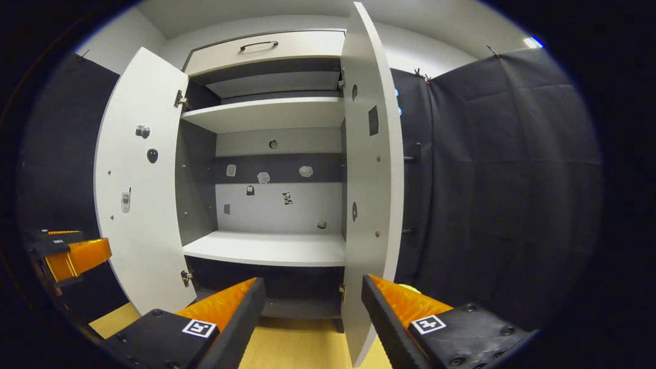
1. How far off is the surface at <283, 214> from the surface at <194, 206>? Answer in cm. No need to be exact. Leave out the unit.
33
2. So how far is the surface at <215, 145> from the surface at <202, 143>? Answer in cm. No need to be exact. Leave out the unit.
10
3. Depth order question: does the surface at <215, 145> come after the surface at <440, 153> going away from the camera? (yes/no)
No
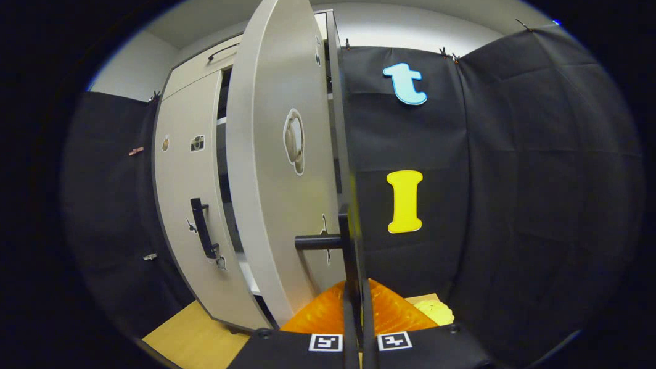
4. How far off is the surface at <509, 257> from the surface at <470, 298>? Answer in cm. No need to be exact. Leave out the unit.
35
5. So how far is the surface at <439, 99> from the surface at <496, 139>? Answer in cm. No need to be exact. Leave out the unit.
32
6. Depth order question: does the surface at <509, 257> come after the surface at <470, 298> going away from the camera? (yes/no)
No
